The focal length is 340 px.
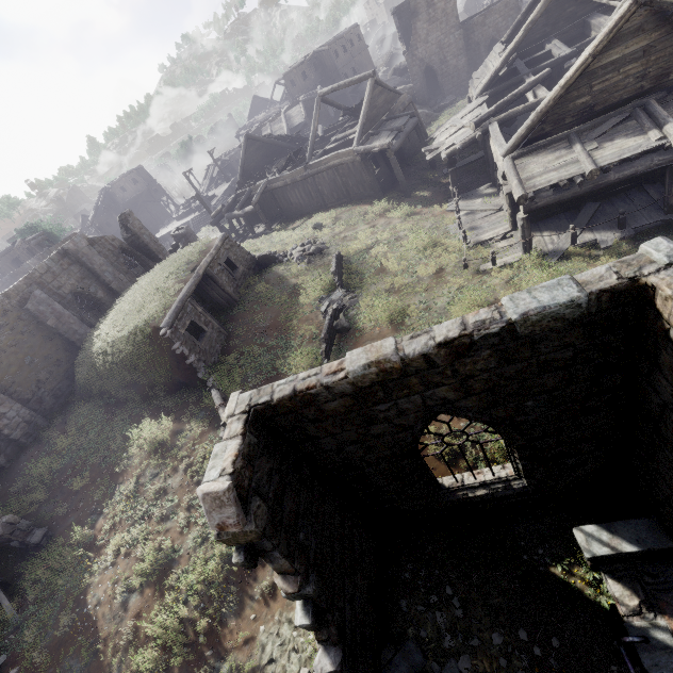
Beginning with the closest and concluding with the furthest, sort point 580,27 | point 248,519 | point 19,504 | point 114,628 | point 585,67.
point 248,519 < point 114,628 < point 585,67 < point 19,504 < point 580,27

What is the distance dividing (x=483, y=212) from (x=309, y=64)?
41.5 m

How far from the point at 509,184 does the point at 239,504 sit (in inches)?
572

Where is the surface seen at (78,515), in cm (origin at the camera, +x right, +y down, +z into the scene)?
(-873, 607, 1148)

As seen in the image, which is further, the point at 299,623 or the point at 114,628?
the point at 114,628

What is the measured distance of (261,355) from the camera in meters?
14.8

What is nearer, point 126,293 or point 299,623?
point 299,623

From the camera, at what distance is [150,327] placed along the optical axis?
13798 mm

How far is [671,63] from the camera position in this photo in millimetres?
11314

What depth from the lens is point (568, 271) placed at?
12.6 m

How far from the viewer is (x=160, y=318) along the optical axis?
1403cm

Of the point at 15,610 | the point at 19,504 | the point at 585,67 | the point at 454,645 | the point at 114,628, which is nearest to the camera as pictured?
the point at 454,645

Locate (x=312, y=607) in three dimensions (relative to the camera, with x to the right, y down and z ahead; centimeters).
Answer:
(-37, 419, 526)

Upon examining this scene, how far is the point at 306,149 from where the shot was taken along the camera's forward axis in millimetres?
25960

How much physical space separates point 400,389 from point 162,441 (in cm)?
1140

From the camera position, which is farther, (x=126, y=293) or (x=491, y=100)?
(x=491, y=100)

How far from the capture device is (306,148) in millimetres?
26774

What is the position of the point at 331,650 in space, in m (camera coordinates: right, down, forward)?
(-0.07, 4.78, 5.18)

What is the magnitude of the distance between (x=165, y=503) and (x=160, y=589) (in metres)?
2.58

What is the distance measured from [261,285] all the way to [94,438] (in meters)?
10.3

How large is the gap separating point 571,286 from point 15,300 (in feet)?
72.1

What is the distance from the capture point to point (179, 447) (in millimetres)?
12383

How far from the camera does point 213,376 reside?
13.8 meters
